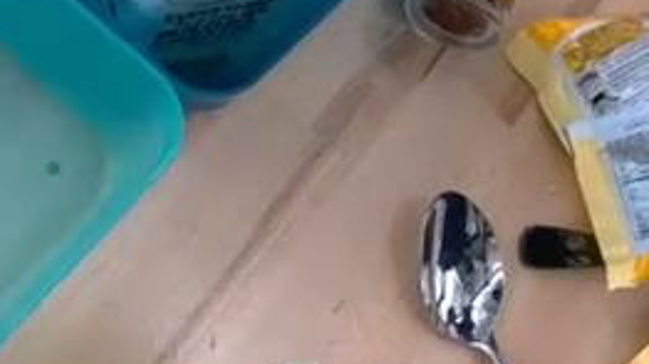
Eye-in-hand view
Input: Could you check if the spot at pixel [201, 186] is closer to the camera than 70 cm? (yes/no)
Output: Yes
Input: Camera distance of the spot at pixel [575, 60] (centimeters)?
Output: I'd estimate 33.5 cm.
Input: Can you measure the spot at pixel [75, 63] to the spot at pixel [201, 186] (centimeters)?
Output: Approximately 6.3 cm.
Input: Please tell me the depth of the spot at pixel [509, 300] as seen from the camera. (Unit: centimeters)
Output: 33.1 cm from the camera.
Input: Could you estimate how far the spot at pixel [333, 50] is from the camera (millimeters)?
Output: About 323 mm from the camera.
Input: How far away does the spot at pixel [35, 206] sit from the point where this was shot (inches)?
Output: Looks like 10.8 in.
